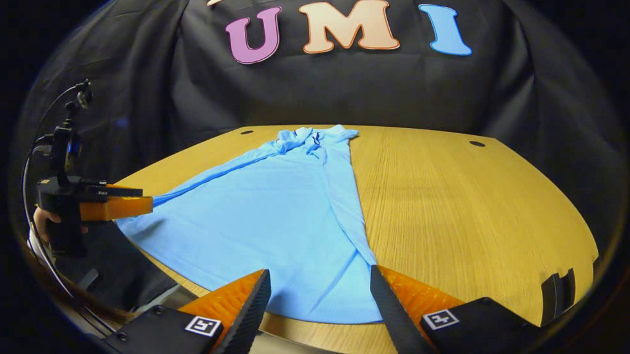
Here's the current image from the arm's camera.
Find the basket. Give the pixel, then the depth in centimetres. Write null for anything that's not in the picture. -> null
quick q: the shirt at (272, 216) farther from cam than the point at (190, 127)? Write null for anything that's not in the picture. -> no
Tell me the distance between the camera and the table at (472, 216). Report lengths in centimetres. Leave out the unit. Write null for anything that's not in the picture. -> 21.6
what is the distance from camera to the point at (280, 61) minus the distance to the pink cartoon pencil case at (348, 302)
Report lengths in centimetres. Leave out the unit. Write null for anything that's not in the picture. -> null
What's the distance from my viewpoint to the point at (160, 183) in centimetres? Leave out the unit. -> 37.5
